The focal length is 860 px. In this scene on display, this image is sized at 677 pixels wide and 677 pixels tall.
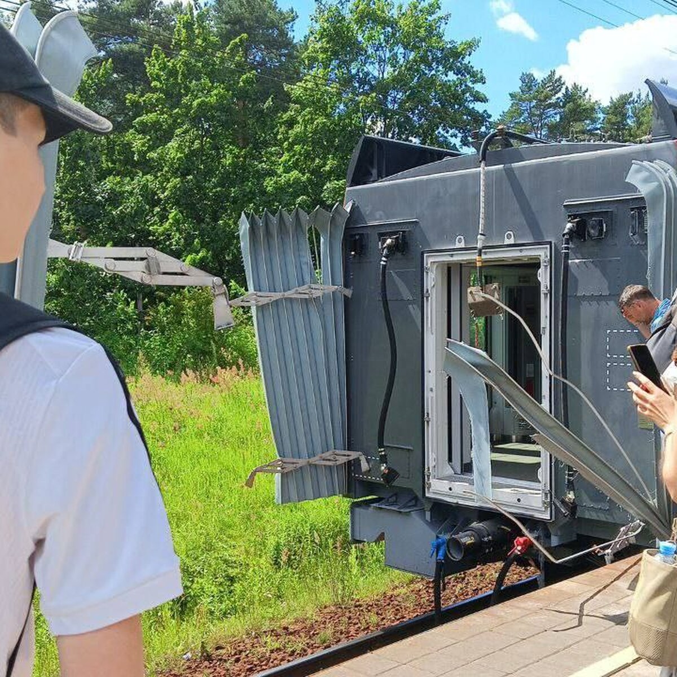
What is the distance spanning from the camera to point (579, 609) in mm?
4934

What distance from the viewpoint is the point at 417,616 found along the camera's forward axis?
638cm

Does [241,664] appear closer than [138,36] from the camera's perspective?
Yes

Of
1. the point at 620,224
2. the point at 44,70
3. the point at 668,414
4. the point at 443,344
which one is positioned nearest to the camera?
the point at 44,70

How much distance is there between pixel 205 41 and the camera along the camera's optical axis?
27281 millimetres

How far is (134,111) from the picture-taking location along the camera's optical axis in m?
30.9

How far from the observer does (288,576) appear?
24.6 ft

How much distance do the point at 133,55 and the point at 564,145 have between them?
30.6 metres

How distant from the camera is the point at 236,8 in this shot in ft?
115

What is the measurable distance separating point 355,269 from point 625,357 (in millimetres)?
2342

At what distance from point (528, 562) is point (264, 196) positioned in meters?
20.2

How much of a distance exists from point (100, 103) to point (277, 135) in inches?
290

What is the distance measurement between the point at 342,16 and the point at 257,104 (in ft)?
14.7

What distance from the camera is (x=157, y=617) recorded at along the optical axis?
679 centimetres

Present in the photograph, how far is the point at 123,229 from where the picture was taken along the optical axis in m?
25.3

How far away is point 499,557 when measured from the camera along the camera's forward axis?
6.12m

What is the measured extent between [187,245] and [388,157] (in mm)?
19146

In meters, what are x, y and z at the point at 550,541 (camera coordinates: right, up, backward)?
(1.42, -1.37, -5.76)

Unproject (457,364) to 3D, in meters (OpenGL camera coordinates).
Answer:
(0.60, -0.13, -4.29)

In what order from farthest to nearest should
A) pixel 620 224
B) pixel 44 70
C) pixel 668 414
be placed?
pixel 620 224 > pixel 668 414 > pixel 44 70

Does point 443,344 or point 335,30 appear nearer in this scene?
point 443,344

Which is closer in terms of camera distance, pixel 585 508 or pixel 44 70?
pixel 44 70

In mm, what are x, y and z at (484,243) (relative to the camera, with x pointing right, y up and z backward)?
(1010, 659, -5941)
